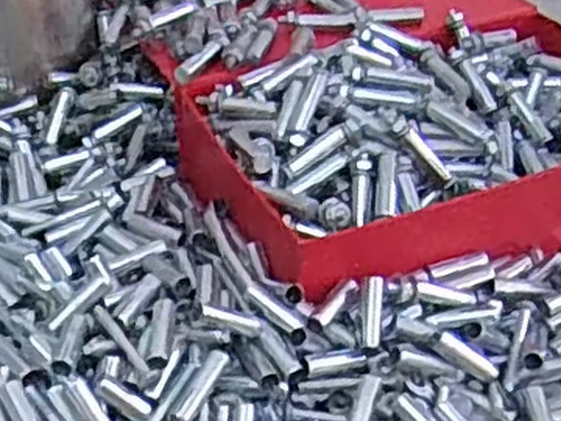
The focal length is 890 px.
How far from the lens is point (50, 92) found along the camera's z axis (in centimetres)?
63.3

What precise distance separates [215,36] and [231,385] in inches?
10.27

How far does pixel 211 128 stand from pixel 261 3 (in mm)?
152

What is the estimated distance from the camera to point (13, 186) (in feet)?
1.928

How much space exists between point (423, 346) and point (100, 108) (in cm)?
29.5

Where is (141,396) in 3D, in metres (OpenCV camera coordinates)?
(-0.068, 0.091, 0.434)

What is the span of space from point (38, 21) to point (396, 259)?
12.75 inches

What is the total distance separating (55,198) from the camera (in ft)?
1.889

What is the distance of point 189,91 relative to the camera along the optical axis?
1.895ft

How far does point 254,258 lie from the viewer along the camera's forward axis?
50.8 cm

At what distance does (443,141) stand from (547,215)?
8.4 centimetres

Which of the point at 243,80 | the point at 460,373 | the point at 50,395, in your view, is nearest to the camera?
the point at 50,395

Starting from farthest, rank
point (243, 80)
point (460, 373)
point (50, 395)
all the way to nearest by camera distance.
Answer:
point (243, 80) → point (460, 373) → point (50, 395)

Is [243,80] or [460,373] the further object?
[243,80]

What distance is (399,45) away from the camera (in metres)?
0.623

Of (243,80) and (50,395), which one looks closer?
(50,395)

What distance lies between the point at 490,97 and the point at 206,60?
0.629ft

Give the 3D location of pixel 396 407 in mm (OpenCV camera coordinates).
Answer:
(59, 100, 448)

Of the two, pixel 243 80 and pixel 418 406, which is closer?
pixel 418 406

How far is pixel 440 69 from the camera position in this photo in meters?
0.604

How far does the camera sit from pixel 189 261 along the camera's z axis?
514 millimetres

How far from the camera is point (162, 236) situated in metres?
0.535

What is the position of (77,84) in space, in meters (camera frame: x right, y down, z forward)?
(-0.143, -0.088, 0.635)
